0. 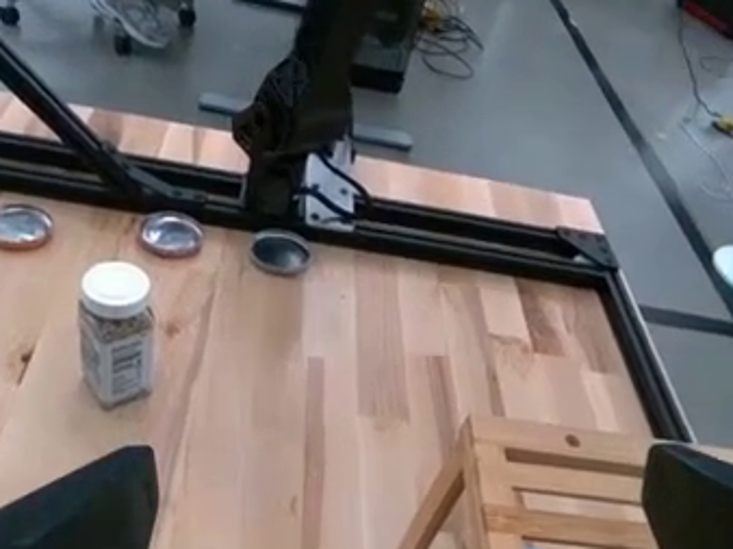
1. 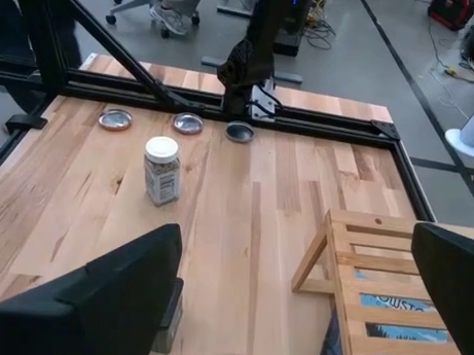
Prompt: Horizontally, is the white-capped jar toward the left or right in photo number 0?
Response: left

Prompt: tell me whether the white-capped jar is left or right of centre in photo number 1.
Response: left

